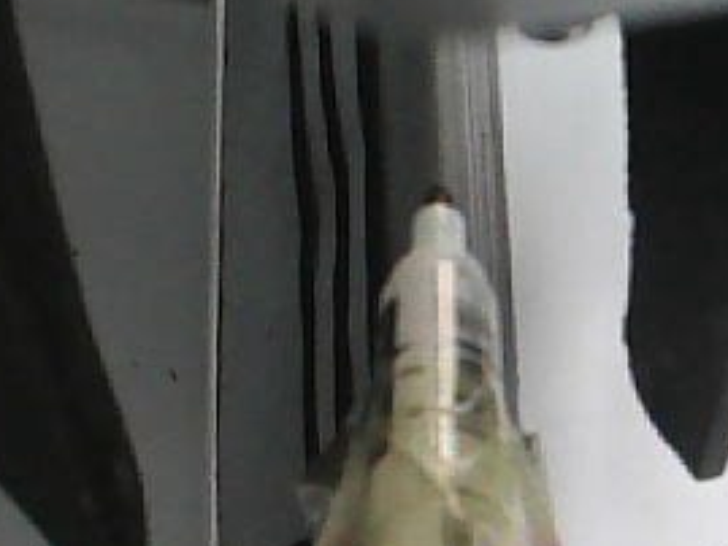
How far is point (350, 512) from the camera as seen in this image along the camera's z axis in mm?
129

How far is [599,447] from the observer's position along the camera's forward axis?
29.3 centimetres

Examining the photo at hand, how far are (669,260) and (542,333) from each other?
0.155 meters

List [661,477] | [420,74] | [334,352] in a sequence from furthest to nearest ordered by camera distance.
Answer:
[334,352]
[420,74]
[661,477]

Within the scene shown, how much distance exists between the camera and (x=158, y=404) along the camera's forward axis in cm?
114.4

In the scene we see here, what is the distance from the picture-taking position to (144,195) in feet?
3.948

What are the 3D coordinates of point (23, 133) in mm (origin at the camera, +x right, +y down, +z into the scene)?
(-32, -13, 130)

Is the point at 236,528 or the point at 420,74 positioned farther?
the point at 236,528

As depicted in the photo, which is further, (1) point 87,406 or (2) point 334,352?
(2) point 334,352

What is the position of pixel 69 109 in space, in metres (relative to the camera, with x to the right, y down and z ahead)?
(-0.261, -0.144, 1.210)

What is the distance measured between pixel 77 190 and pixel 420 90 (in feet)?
2.888

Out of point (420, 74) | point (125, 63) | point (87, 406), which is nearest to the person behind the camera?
point (87, 406)

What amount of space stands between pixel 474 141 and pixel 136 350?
0.857m

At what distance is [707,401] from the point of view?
15.1 cm

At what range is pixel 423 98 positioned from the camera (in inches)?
13.63

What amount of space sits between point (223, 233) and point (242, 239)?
0.172 ft

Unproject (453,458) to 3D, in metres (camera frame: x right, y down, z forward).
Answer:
(0.009, 0.018, 0.128)

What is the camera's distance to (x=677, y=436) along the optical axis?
0.161 metres

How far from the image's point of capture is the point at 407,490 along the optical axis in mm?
125

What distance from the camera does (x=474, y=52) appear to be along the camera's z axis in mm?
342

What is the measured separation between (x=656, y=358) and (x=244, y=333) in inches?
19.52

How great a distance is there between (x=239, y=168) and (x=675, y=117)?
0.539 m
